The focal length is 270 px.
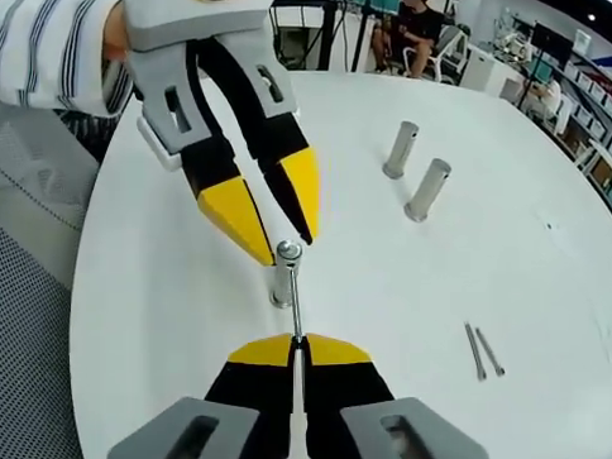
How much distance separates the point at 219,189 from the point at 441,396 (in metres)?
0.201

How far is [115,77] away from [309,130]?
0.806 ft

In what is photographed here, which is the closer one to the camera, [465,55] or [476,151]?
[476,151]

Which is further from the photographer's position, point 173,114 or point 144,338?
point 144,338

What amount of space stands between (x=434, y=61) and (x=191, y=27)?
234.2cm

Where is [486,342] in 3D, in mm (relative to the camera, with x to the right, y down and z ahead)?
(157, 98, 178)

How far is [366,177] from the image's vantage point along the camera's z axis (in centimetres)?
28.5

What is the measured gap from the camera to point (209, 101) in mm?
362

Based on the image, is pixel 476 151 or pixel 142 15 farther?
pixel 476 151

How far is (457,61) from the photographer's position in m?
2.384

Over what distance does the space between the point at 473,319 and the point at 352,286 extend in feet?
0.383

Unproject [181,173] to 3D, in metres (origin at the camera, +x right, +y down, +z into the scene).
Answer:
(-0.130, -0.058, 0.255)

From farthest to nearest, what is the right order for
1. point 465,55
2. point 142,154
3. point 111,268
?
point 465,55, point 142,154, point 111,268

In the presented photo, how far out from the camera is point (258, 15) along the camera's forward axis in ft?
0.352

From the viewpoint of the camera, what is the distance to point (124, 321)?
0.509 ft

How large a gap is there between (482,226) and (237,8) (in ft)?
1.015

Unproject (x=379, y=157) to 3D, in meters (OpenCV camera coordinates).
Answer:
(0.092, -0.087, 0.313)

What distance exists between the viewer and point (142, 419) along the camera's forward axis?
0.116 m

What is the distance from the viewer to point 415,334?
18.1 centimetres

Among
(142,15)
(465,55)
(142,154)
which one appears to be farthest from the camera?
(465,55)

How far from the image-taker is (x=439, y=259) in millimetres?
227

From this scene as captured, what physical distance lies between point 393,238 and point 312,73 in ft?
1.332

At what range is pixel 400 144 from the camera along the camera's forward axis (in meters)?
0.263
